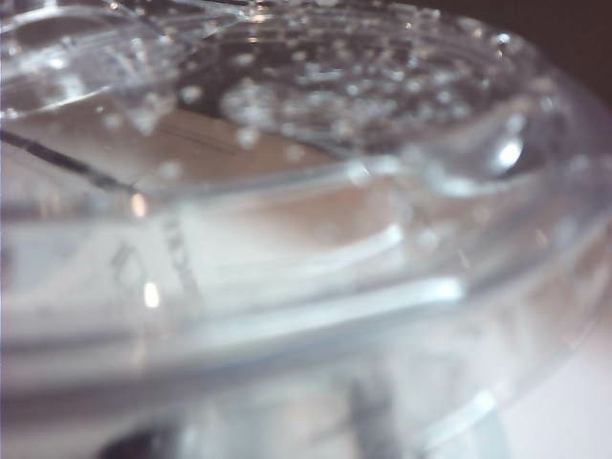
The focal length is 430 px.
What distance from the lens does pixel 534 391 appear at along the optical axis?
18.5 centimetres

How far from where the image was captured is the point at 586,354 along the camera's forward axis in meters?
0.20

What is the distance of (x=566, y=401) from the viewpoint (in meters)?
0.18

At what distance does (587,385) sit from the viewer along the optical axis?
7.29 inches
